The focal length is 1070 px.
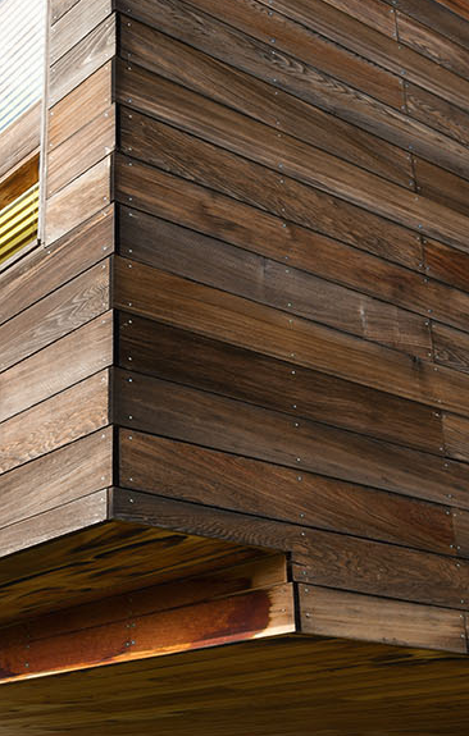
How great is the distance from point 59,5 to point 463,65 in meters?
1.48

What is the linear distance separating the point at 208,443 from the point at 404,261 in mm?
1020

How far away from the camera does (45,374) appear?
243 cm

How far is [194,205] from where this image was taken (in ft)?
8.25

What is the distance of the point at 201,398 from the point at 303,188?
76cm

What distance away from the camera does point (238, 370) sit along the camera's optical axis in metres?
2.45

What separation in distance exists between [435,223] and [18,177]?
1235 mm

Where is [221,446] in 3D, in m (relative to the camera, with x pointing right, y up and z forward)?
(-0.03, -0.17, 2.35)

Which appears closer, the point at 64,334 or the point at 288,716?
the point at 64,334

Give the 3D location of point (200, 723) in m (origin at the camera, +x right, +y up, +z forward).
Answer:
(-0.14, -1.39, 4.29)

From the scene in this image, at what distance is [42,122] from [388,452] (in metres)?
1.22

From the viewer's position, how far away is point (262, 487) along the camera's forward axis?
7.86ft

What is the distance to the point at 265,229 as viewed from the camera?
267cm

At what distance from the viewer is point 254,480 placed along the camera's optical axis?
2385 millimetres

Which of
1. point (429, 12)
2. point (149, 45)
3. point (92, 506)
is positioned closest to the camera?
point (92, 506)

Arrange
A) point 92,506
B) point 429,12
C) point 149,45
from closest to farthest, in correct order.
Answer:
point 92,506, point 149,45, point 429,12

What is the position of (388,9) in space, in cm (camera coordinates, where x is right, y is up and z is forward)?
(48, 113, 339)

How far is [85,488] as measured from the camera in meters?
2.18

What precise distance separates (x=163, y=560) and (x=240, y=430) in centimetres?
34

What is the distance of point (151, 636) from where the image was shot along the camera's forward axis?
2.64 metres

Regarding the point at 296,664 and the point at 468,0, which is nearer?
the point at 296,664

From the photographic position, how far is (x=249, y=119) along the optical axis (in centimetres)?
275

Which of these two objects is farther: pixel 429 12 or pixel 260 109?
pixel 429 12
